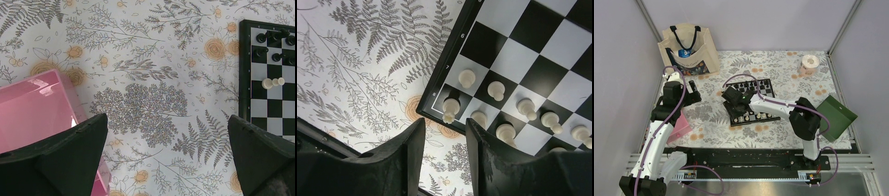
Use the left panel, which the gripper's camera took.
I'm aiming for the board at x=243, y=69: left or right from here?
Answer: Right.
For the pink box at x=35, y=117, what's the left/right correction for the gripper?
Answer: 19.3 centimeters to the left.
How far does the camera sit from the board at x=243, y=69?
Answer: ~36.3 centimeters.
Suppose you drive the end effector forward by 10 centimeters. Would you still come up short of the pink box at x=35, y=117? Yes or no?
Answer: No.
